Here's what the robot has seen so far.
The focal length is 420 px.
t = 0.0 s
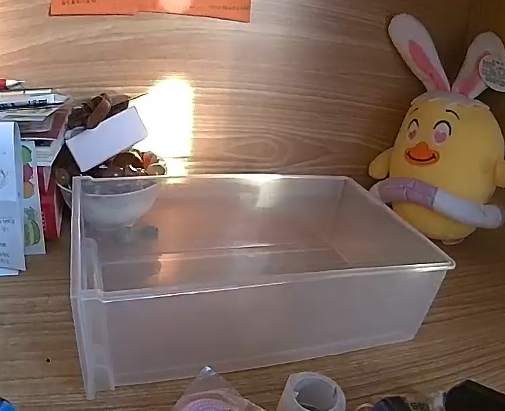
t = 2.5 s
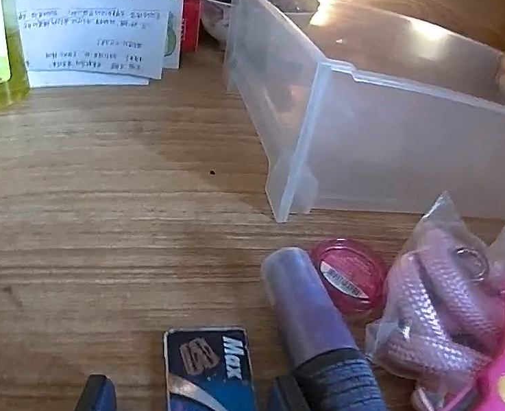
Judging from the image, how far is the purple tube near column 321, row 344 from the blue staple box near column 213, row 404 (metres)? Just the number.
0.036
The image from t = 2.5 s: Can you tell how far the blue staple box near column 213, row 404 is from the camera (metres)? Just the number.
0.111
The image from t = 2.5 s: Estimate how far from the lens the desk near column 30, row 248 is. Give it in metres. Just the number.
0.154
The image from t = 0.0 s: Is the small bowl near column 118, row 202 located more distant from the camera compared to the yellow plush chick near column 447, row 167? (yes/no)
no
